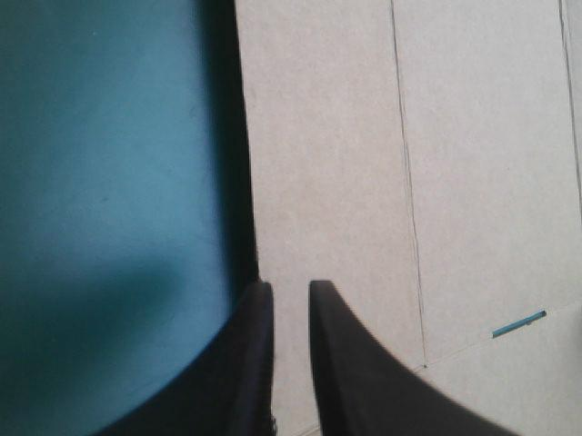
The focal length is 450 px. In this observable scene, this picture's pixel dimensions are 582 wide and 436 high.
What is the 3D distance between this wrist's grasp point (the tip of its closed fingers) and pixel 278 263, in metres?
0.06

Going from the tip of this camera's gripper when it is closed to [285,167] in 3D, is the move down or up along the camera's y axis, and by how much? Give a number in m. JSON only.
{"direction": "up", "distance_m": 0.043}

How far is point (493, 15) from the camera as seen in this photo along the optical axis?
0.28 metres

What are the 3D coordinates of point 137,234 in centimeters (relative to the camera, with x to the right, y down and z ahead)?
(-5.1, 1.3, 15.2)

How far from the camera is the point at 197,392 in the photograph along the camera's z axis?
70 millimetres

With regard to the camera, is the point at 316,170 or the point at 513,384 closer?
the point at 316,170

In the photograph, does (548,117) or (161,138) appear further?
(548,117)

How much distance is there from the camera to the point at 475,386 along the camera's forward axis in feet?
0.82

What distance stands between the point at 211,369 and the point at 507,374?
0.818 ft

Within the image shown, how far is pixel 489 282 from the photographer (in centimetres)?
26.3

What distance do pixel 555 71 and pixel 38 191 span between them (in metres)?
0.33

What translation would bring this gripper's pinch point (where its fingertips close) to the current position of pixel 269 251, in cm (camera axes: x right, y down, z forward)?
(-0.9, -0.9, 5.9)

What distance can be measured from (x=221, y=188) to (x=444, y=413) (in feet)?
0.40

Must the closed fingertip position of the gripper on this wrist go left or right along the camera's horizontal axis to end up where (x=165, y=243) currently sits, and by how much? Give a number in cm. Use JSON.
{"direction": "left", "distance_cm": 4.4}

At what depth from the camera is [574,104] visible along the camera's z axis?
0.33 m

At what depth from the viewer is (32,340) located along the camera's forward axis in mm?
133

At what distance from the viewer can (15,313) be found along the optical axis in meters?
0.13

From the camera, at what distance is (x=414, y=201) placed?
231 millimetres

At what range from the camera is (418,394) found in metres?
0.07

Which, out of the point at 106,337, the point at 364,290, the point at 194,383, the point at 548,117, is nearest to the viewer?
the point at 194,383

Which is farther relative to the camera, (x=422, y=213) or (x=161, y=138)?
(x=422, y=213)

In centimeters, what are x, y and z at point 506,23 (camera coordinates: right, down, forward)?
(13.8, -11.0, 28.8)

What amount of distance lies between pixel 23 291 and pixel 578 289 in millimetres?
343

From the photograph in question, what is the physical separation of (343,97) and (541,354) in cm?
21.6

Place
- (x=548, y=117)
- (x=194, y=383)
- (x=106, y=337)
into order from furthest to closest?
(x=548, y=117) > (x=106, y=337) > (x=194, y=383)

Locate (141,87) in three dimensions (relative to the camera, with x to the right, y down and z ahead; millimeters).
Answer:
(-51, -37, 156)

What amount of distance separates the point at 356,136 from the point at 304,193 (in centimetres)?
4.1
